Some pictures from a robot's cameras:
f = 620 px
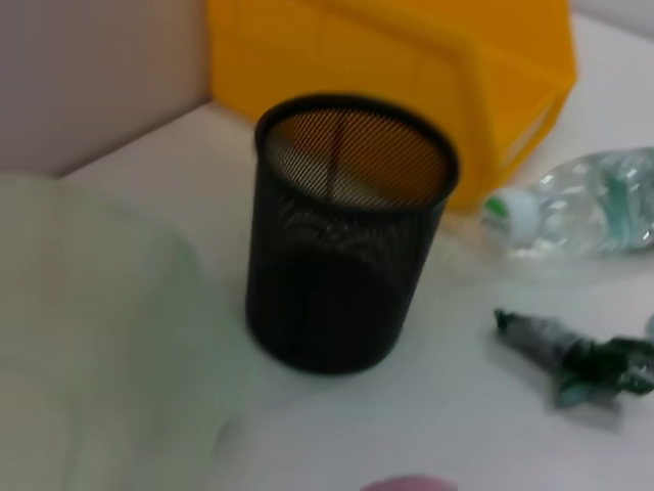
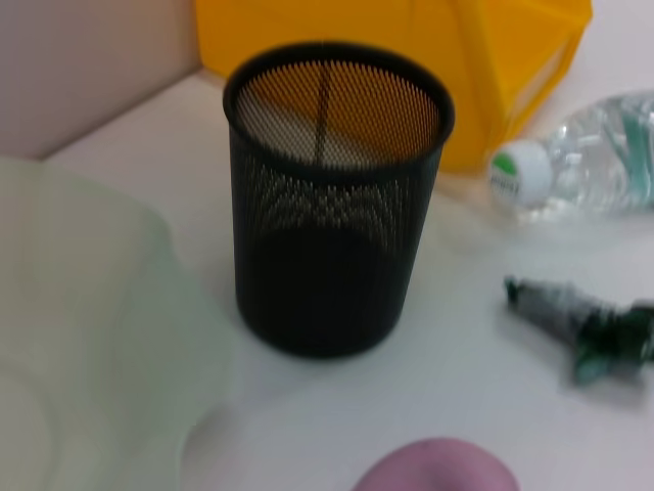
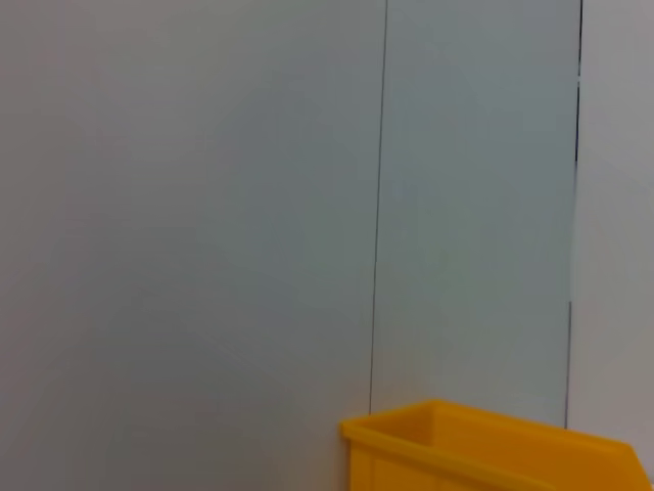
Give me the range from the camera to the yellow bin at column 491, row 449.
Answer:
Roughly 22.0 inches
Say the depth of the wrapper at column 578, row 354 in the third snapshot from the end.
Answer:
Roughly 11.4 inches
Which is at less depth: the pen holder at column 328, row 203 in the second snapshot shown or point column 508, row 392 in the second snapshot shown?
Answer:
The pen holder at column 328, row 203 in the second snapshot shown
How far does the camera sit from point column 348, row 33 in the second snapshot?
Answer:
Roughly 13.3 inches
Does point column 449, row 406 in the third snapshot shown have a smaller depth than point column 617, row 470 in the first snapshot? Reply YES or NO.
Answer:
NO
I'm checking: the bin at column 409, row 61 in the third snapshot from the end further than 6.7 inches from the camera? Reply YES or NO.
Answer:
YES
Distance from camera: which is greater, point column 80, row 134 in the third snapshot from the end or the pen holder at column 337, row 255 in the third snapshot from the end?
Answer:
Point column 80, row 134 in the third snapshot from the end
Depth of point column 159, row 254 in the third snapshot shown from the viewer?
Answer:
Roughly 15.8 inches
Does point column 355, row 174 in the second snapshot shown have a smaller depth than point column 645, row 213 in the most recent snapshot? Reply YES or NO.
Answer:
YES
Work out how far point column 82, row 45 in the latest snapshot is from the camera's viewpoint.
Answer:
Roughly 14.3 inches
